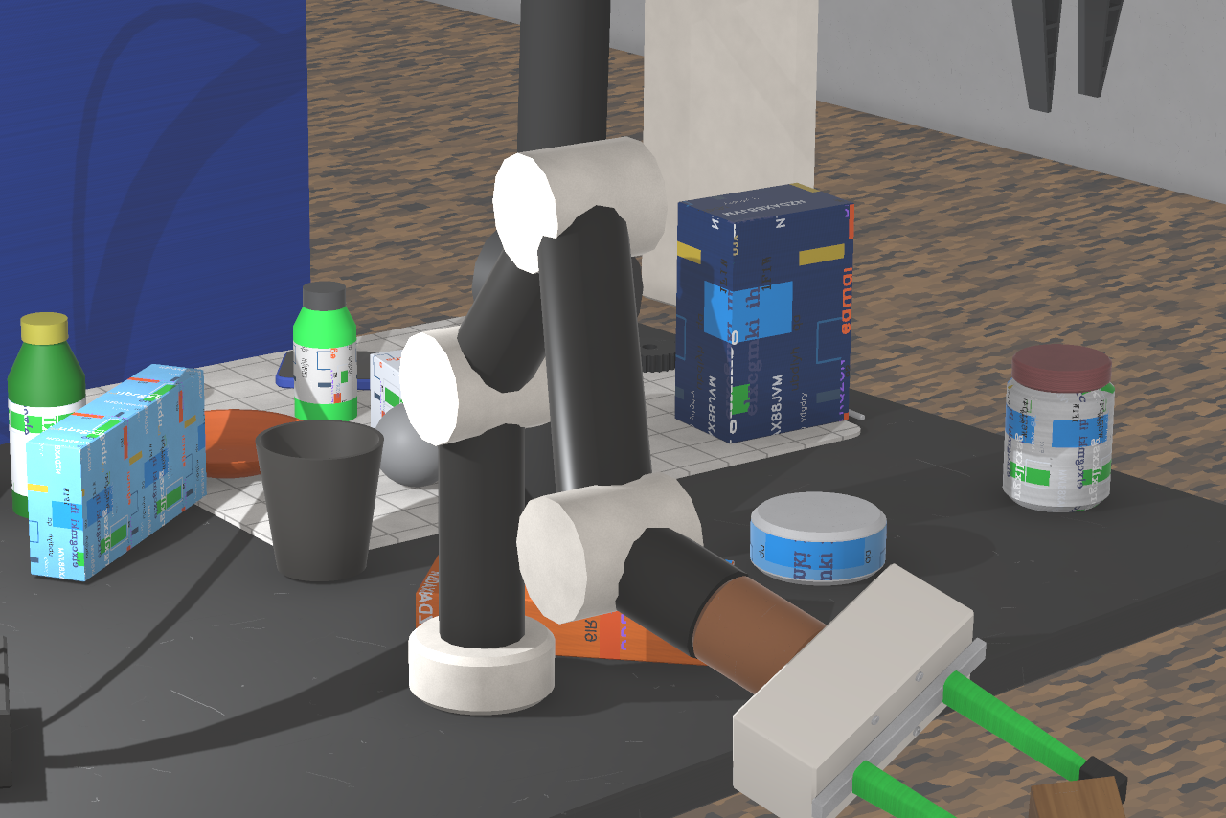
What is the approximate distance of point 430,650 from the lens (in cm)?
219.7

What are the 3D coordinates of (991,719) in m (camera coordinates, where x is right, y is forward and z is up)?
(0.179, 1.834, -0.147)

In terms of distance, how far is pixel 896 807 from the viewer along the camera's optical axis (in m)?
1.803

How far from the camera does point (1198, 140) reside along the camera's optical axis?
234.54 inches

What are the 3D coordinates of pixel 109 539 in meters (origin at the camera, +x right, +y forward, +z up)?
(-0.314, 2.414, -0.081)

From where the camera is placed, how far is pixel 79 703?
2.208m

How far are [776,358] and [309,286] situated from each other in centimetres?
32.7

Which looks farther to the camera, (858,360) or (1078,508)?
(858,360)

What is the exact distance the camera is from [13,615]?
234.1 centimetres

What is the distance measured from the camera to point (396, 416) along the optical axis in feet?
8.343

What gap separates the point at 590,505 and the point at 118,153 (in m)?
1.280

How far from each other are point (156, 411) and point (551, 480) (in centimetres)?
26.8

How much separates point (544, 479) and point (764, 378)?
32.3 cm

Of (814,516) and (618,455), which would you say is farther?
(814,516)

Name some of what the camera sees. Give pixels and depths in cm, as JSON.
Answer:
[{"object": "bottle", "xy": [325, 355], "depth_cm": 267.5}, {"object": "cup", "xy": [320, 495], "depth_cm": 236.7}]

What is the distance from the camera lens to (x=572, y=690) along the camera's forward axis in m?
2.234

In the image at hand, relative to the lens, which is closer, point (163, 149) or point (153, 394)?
point (153, 394)

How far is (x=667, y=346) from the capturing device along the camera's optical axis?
2833mm
